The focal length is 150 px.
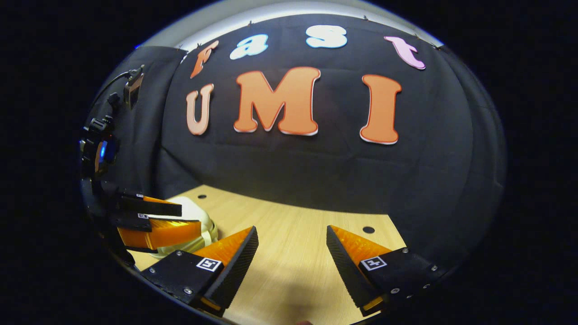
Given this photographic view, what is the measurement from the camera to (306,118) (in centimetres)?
50.9

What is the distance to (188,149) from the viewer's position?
0.745 metres

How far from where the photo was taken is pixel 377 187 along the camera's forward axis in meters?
0.527

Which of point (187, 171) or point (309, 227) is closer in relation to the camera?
point (309, 227)

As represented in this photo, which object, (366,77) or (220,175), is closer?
(366,77)

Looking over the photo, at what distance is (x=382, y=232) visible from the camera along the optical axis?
0.454 m

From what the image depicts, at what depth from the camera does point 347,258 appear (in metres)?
0.081

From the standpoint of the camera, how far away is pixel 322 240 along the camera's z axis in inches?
17.34

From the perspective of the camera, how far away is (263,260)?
0.339 metres

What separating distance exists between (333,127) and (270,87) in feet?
1.011

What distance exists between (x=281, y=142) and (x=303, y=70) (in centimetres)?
35.3

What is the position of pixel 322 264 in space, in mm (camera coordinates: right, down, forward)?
(90, 326, 330)

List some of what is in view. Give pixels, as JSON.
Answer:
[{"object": "suitcase", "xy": [196, 216]}, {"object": "black stand", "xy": [97, 151]}]

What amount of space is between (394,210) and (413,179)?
18.9 centimetres

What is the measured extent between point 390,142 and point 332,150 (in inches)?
9.37

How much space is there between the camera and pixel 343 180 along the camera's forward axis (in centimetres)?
56.0

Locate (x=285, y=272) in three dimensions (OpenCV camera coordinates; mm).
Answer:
(-16, 328, 297)
